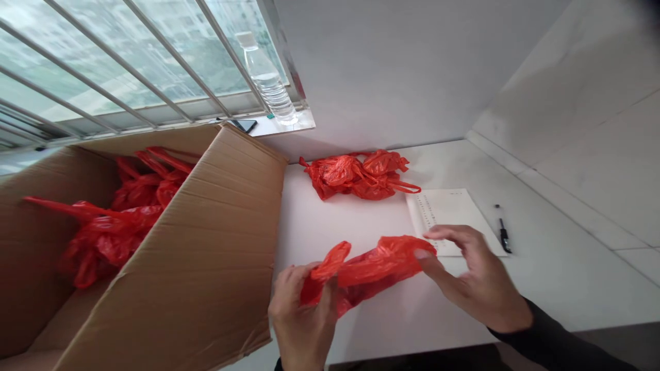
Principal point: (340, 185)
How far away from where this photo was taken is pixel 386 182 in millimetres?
424

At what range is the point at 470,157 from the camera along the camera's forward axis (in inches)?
21.42

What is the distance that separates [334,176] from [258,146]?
225 millimetres

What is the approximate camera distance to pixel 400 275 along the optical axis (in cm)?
31.6

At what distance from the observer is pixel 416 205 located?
42.3 centimetres

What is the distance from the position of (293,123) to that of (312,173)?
0.711ft

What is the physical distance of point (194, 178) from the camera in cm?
26.9

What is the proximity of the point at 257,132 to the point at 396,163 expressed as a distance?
1.363ft

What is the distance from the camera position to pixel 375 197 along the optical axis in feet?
1.442

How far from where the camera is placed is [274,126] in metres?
0.488

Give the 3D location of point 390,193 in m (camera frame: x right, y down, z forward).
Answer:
(0.135, 0.028, 0.439)

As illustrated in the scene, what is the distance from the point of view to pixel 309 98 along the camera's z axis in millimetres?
399

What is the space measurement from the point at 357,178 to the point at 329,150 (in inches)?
7.83

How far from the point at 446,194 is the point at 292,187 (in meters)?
0.454

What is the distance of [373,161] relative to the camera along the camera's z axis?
1.455 ft

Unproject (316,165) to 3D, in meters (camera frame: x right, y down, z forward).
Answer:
(-0.074, -0.083, 0.510)

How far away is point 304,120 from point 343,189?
0.304m

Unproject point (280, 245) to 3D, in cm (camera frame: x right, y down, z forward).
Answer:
(-15.1, 19.9, 40.7)
